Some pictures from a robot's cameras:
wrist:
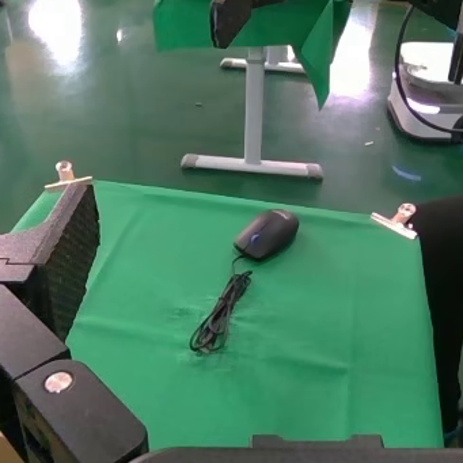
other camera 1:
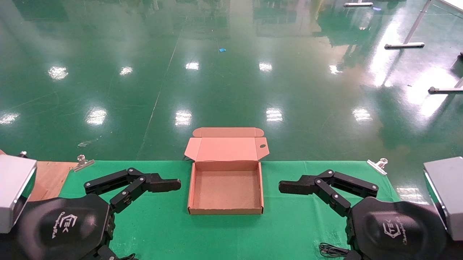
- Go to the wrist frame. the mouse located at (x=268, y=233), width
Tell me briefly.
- roughly 6.2cm
